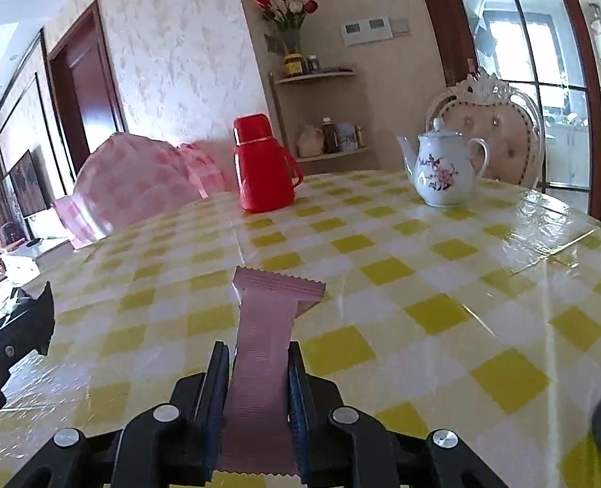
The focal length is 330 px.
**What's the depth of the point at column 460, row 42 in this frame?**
116.1 cm

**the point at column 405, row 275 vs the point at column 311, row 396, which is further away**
The point at column 405, row 275

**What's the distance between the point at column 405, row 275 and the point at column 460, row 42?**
139.0 cm

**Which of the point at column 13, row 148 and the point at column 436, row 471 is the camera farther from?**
The point at column 13, row 148

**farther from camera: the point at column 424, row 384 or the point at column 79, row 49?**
The point at column 79, row 49

